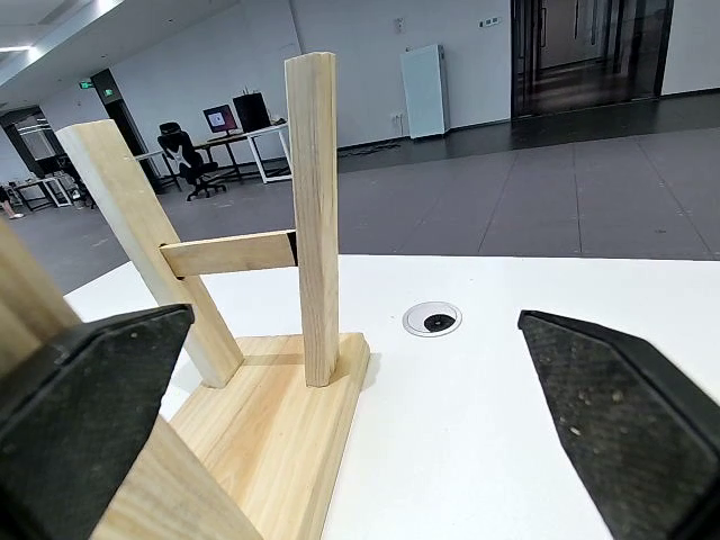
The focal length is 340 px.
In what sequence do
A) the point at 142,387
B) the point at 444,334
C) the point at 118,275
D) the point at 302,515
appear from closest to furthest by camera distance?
the point at 142,387, the point at 302,515, the point at 444,334, the point at 118,275

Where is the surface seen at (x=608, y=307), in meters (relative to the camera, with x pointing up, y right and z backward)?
(-0.015, 0.219, -0.300)

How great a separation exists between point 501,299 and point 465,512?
20.9 cm

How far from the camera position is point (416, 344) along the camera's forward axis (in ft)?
1.028

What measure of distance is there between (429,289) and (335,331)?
0.512 ft

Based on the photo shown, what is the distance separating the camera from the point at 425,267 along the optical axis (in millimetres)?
434

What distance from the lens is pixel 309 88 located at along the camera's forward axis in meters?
0.190

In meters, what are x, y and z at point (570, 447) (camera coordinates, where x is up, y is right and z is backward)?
(-0.035, 0.047, -0.076)

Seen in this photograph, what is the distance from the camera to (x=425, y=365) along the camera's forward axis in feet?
0.950

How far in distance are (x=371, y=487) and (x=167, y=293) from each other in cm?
20.0

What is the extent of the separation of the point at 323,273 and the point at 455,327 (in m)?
0.153

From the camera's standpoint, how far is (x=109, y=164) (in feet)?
0.728

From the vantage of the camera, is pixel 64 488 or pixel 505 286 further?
pixel 505 286

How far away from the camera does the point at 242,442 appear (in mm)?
242

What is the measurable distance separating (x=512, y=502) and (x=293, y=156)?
23.4 cm

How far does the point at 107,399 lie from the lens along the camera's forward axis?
0.212 feet

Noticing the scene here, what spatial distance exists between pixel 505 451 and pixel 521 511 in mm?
35

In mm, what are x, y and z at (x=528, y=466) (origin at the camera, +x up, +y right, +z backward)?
(-103, 100, -203)

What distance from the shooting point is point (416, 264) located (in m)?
0.442

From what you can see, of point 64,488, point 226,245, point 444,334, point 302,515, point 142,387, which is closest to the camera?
point 64,488

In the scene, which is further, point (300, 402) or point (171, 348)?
point (300, 402)

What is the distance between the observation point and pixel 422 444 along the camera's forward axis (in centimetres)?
22.9
